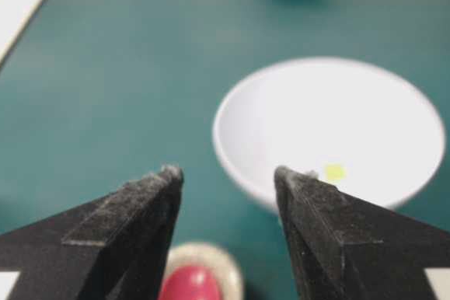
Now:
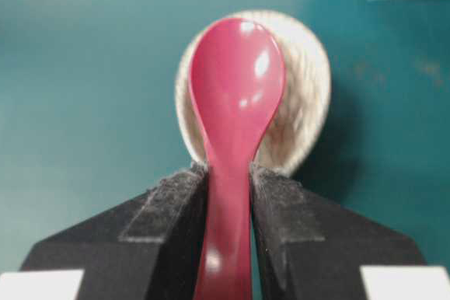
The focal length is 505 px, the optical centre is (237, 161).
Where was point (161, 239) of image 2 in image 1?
on the gripper
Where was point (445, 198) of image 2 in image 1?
out of view
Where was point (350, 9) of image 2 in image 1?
[267, 232]
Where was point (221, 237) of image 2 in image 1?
out of view
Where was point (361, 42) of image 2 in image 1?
[272, 259]
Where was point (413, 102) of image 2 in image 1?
out of view
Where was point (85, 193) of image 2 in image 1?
out of view
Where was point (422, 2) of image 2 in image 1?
hidden
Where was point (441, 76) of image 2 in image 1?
hidden
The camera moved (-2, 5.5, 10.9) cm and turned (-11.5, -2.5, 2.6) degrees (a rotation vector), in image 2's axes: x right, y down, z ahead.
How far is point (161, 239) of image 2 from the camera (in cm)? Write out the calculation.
In image 1: it moves with the camera, so can't triangulate
Depth by eye ≈ 9.5 cm
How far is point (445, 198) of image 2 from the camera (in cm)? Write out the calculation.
In image 1: out of view, so can't triangulate
Depth by eye ≈ 20.4 cm
